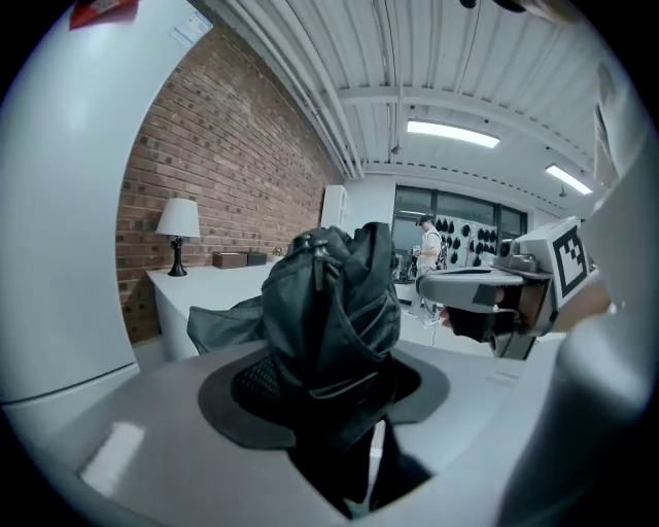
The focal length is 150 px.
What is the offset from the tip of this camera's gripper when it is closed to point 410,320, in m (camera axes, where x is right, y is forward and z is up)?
(1.302, 2.087, -0.889)

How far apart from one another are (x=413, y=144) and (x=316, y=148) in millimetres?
1749

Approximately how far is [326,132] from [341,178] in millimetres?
1367

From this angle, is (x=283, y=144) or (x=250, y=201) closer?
(x=250, y=201)

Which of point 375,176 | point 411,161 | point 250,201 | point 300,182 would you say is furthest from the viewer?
point 375,176

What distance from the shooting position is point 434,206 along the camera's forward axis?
3.083 meters

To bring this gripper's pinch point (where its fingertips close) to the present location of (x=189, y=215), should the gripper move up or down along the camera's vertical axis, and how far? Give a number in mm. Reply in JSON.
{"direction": "up", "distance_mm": 261}

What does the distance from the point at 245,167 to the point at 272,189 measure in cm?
35.5

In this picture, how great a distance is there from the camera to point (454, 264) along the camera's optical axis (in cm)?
296.8

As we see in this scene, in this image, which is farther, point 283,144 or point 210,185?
point 283,144

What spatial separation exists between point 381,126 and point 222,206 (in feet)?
8.317

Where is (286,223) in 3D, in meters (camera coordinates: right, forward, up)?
(-0.442, 1.638, 0.407)

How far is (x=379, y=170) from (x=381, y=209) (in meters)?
0.887

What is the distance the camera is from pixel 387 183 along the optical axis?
312.5cm

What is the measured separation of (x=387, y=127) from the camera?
188.4 cm

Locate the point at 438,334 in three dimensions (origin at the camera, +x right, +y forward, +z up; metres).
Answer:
(1.513, 1.745, -0.999)

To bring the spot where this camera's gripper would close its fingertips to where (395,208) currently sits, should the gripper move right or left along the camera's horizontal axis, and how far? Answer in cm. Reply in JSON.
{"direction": "right", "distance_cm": 157.6}

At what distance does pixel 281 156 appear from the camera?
132.5 centimetres

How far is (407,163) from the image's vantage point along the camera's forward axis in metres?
2.797

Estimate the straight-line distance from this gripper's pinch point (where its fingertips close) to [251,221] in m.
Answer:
1.286

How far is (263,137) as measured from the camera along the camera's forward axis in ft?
3.429

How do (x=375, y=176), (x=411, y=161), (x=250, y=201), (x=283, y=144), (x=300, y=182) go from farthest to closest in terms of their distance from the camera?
(x=375, y=176)
(x=411, y=161)
(x=300, y=182)
(x=283, y=144)
(x=250, y=201)

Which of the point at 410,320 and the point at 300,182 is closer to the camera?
the point at 300,182

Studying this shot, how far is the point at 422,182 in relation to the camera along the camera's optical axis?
2.938 metres

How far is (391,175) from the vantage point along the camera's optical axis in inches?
121.09

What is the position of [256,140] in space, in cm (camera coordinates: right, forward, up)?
(-56.7, 100.3, 97.5)

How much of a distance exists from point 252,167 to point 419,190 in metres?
3.596
